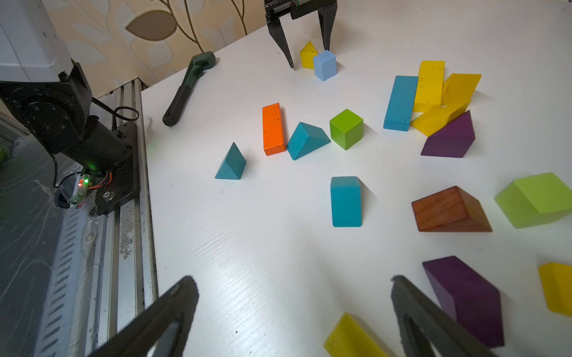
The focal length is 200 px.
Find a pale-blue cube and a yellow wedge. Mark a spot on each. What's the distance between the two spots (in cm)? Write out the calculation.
Pale-blue cube: at (325, 65), depth ≈ 33.8 cm
Yellow wedge: at (307, 56), depth ≈ 36.6 cm
Offset across the image ≈ 4.2 cm
Depth offset = 36.6 - 33.8 = 2.8 cm
Distance = sqrt(offset across the image^2 + depth offset^2) = sqrt(4.2^2 + 2.8^2) = 5.0 cm
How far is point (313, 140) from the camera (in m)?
0.261
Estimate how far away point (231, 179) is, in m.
0.279
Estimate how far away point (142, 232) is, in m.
0.270
